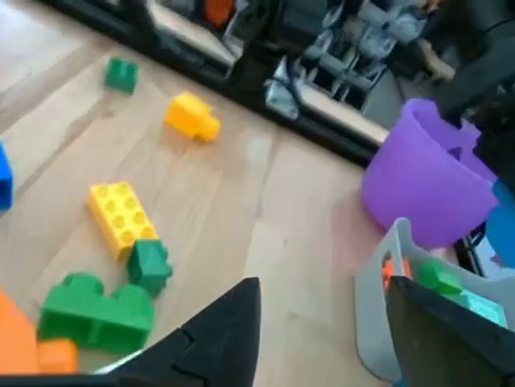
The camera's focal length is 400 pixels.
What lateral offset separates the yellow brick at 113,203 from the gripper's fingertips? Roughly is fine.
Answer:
15 centimeters left
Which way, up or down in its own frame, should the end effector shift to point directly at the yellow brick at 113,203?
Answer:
down
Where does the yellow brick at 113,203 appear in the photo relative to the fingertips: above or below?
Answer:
above
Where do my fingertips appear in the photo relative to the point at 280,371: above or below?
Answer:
above
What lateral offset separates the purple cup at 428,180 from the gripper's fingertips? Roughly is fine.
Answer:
15 centimeters right
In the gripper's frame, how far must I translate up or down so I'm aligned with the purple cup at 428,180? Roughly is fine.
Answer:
6 centimeters down
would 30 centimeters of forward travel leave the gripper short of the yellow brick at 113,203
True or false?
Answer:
false
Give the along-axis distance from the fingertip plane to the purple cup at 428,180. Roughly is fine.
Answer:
33 centimeters
